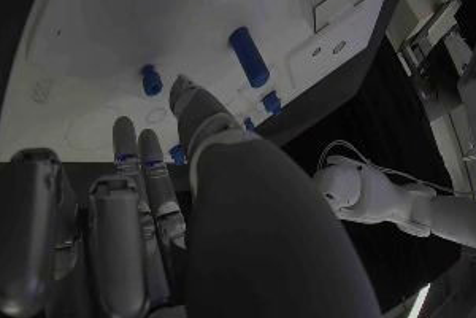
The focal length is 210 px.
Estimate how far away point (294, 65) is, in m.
0.250
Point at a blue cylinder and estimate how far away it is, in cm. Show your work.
Pixel: (249, 58)
Opposite edges: (235, 30), (262, 84)
Size in pixels = sqrt((262 - 235)**2 + (84 - 30)**2) = 60 px
True size ~ 4.0 cm
Depth = focal length * true size / size in pixels = 210 * 4.0 / 60 = 14.0 cm
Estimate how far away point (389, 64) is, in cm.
95.9
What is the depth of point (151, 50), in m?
0.127
